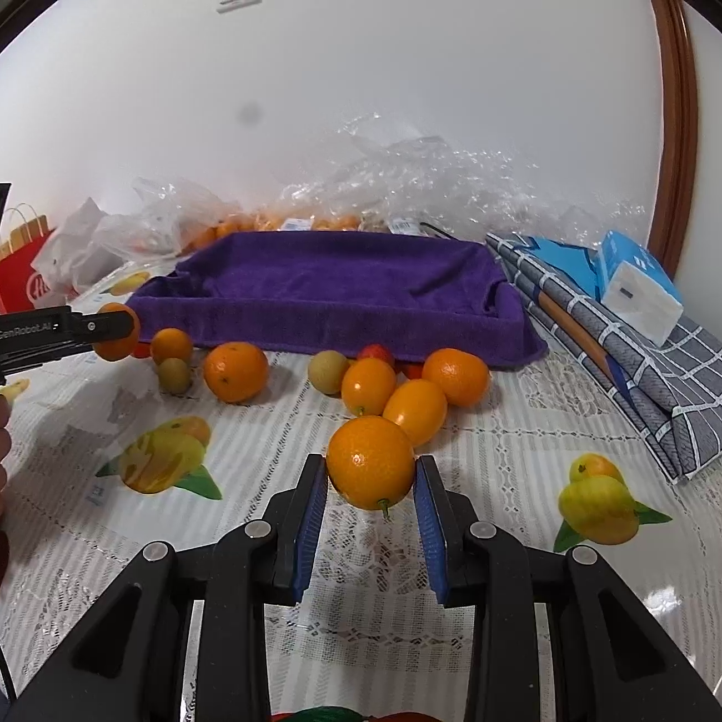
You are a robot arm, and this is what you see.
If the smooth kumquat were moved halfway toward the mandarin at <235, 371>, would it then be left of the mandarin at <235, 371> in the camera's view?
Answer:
no
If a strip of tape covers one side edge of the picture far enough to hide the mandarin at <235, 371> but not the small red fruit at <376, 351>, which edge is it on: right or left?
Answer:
left
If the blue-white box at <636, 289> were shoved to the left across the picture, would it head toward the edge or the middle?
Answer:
the middle
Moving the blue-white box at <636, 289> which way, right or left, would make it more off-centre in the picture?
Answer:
right
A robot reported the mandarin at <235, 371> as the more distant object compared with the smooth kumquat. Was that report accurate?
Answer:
yes
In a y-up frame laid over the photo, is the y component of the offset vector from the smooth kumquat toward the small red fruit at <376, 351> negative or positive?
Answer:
positive
